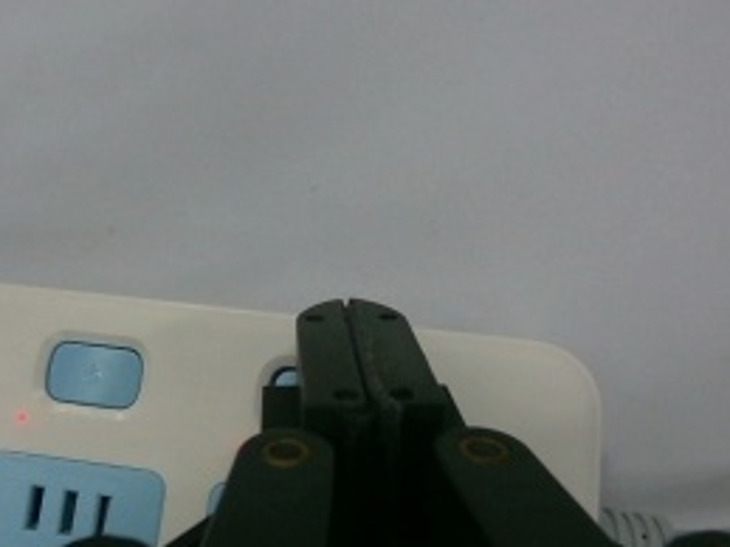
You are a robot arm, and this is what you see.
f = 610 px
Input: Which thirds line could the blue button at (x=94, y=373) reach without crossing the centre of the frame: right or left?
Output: left
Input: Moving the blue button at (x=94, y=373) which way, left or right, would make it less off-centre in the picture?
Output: right
